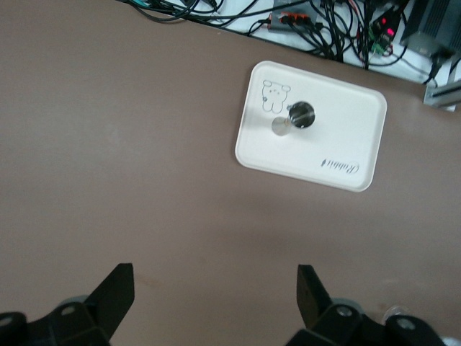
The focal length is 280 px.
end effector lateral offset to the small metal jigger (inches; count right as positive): +4.9
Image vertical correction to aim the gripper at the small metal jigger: up
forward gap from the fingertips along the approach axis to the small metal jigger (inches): 12.5
